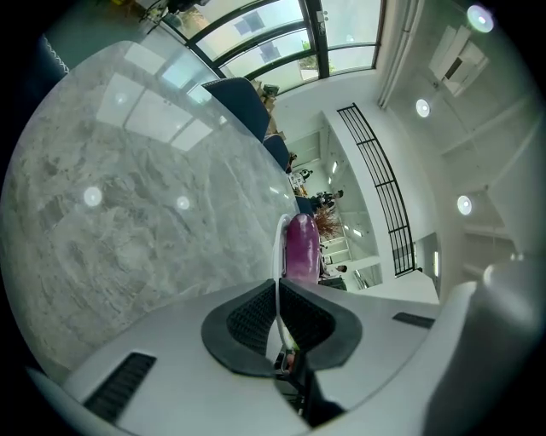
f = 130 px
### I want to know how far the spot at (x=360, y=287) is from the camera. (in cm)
Estimated at 477.1 cm.

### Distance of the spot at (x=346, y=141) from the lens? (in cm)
Its depth is about 361.8 cm.

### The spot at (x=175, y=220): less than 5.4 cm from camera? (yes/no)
no

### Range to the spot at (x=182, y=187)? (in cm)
The camera is 14.9 cm from the spot at (x=182, y=187).

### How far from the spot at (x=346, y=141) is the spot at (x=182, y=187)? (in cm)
Straight line: 494.8 cm.

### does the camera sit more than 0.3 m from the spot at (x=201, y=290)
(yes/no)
no

